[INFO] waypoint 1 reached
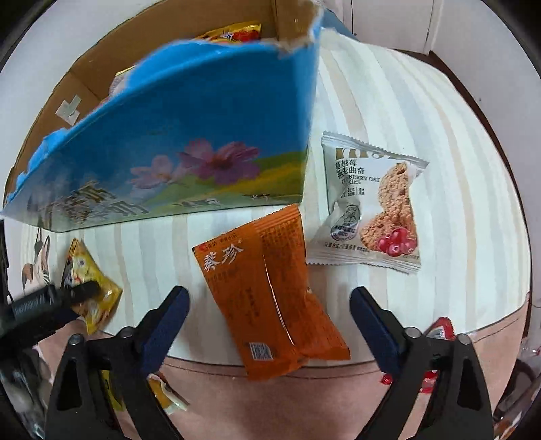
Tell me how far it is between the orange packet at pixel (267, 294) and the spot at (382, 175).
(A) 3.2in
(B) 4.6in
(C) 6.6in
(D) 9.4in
B
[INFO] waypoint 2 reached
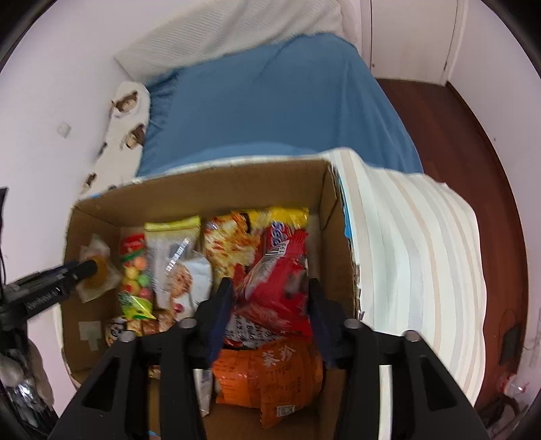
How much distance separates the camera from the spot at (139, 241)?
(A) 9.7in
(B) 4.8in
A
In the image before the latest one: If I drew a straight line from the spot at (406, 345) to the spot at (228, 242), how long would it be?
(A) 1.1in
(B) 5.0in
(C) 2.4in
B
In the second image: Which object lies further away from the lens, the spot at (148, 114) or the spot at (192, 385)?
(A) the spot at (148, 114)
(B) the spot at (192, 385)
A
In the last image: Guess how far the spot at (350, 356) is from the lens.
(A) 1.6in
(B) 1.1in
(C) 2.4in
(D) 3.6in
C
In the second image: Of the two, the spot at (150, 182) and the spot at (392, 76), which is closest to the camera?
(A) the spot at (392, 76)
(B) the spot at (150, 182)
B
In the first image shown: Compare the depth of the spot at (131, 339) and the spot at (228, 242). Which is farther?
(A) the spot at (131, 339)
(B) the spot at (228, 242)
B
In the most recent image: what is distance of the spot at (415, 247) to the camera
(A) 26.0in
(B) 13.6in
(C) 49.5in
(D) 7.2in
D
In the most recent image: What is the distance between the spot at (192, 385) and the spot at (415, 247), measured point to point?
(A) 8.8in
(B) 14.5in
A
